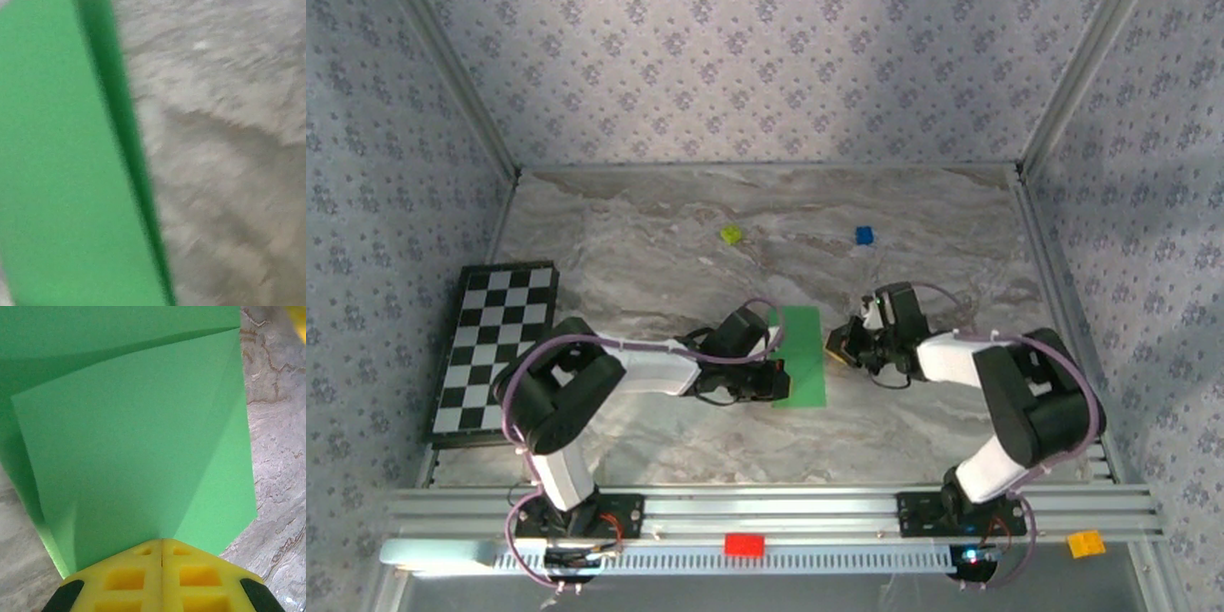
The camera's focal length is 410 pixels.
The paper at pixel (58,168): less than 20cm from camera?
yes
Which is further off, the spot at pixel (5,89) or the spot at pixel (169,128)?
spot at pixel (5,89)
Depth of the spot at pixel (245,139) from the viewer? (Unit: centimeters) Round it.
9
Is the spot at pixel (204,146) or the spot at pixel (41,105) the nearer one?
spot at pixel (204,146)
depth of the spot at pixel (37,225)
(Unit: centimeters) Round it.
15
